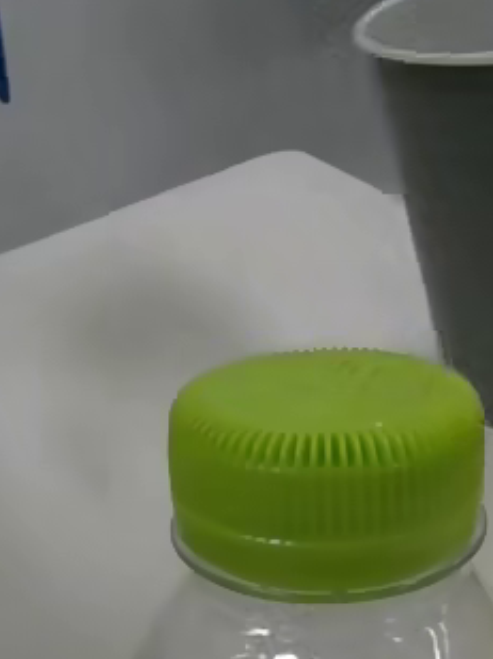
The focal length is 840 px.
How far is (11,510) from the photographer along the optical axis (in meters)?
0.56

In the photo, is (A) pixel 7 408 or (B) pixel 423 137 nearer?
(B) pixel 423 137

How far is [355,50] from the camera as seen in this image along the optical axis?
79.98 inches

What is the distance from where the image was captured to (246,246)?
0.84 metres

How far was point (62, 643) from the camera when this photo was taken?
448mm

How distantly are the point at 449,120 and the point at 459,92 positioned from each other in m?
0.02

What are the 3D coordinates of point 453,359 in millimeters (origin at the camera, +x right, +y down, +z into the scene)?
(129, 19, 521)

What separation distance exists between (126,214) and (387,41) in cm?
54.1

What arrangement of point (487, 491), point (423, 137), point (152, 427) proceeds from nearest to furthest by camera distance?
point (423, 137), point (487, 491), point (152, 427)

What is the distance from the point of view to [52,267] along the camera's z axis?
91.1cm

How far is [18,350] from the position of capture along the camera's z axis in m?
0.77

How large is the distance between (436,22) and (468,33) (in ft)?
0.08

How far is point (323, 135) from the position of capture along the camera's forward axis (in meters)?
2.08

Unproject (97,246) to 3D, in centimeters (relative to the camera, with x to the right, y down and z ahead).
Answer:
(-15.4, -8.3, 92.9)

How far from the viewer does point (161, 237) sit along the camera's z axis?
2.988 ft

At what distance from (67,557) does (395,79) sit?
0.33 metres

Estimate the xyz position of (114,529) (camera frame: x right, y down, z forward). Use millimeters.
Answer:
(-82, 125, 522)

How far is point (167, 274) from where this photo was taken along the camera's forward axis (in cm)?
82.9

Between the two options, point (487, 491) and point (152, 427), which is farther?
point (152, 427)

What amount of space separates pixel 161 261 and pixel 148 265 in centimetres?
1.3

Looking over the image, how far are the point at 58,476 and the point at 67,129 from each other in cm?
133.9

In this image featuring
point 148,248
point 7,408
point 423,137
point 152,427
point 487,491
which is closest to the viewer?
point 423,137
